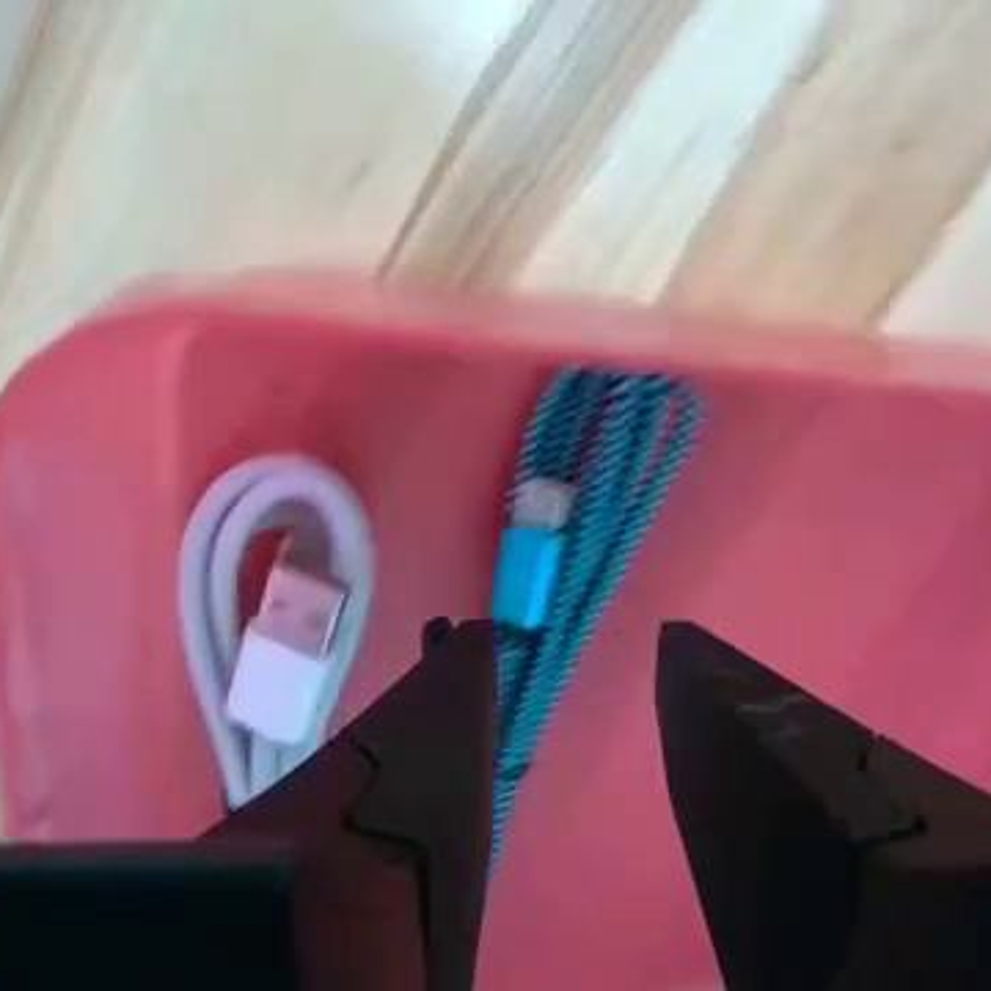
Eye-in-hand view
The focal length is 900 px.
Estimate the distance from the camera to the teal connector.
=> about 147 mm
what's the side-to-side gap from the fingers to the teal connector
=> 6 mm left
